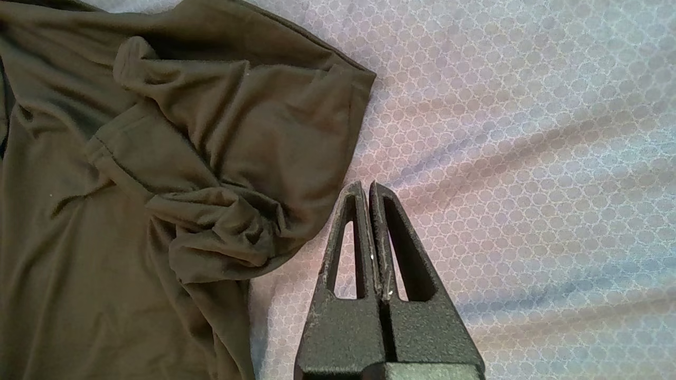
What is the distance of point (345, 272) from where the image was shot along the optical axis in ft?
0.816

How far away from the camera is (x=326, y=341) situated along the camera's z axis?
0.229 feet

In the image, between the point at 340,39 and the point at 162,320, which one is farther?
the point at 162,320

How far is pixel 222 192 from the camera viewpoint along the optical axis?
227 millimetres

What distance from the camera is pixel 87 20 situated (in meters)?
0.258

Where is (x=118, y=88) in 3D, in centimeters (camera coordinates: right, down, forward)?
(-18.8, -8.7, 28.5)

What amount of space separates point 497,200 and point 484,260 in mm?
39

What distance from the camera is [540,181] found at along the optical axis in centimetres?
19.7

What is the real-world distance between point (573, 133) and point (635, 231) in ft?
0.204

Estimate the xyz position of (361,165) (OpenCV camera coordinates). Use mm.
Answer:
(14, -18, 228)

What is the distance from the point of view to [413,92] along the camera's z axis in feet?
0.699

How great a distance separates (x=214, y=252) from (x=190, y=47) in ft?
0.494

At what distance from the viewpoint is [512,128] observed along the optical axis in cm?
19.6

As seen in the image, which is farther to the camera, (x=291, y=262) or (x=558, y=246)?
(x=291, y=262)

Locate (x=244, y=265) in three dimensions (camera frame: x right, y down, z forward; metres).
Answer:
(-0.064, 0.049, 0.228)

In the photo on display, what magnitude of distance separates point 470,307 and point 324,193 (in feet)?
0.388

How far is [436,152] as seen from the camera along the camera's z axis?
8.32 inches

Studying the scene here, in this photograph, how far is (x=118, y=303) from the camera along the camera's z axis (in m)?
0.309

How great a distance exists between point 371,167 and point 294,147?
0.170 ft

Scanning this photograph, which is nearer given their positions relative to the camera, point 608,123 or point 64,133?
point 608,123

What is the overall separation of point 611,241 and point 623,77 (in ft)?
0.289
